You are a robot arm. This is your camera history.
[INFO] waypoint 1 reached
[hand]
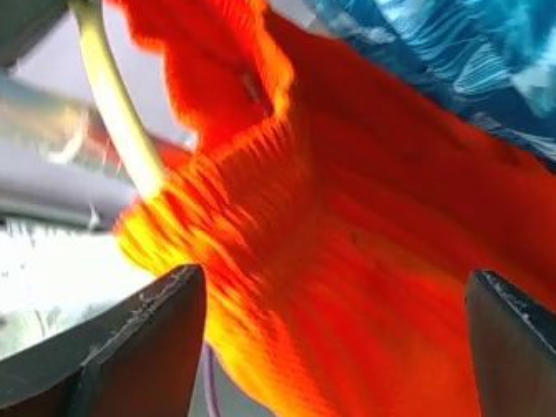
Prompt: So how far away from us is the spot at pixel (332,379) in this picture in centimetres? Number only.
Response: 19

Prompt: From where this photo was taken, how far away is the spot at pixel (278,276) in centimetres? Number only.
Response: 20

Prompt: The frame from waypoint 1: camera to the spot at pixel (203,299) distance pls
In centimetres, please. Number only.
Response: 15

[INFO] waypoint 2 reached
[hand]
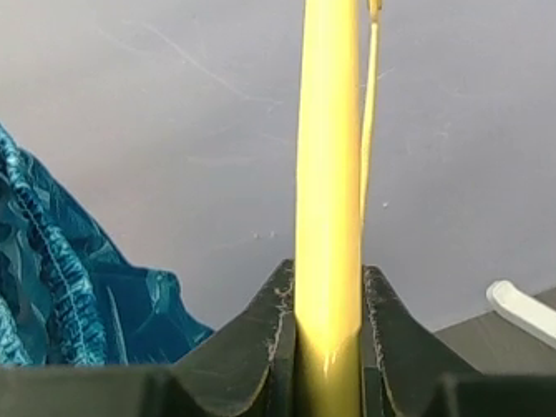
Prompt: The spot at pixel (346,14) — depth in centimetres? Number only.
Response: 13

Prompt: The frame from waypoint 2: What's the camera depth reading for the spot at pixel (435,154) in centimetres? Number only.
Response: 62

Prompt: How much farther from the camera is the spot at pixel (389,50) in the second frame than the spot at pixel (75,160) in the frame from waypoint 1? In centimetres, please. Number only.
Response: 33

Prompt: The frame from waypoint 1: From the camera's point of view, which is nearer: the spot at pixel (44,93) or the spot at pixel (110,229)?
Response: spot at pixel (44,93)

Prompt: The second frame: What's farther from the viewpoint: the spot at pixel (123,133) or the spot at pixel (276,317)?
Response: spot at pixel (123,133)

